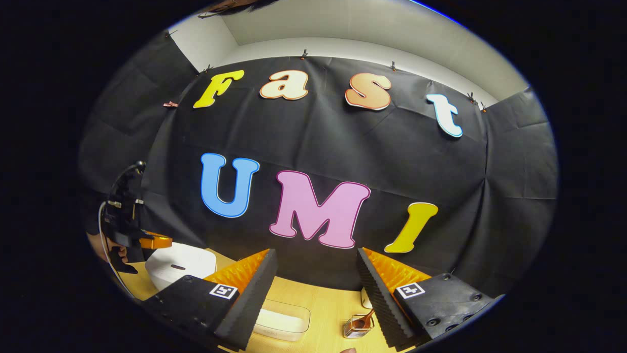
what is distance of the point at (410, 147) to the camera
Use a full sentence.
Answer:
The range from the camera to the point at (410, 147) is 58.2 centimeters.
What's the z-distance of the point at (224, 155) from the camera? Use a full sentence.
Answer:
From where the picture was taken, the point at (224, 155) is about 66.1 centimeters away.
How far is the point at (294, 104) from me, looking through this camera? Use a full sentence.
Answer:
Along the camera's viewing axis, the point at (294, 104) is 66.1 centimeters out.
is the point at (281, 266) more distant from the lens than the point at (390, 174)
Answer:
yep
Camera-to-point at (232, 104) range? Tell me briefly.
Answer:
The point at (232, 104) is at a depth of 66.7 centimeters.
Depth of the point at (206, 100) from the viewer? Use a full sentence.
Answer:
The distance between the camera and the point at (206, 100) comes out to 68.6 centimeters.
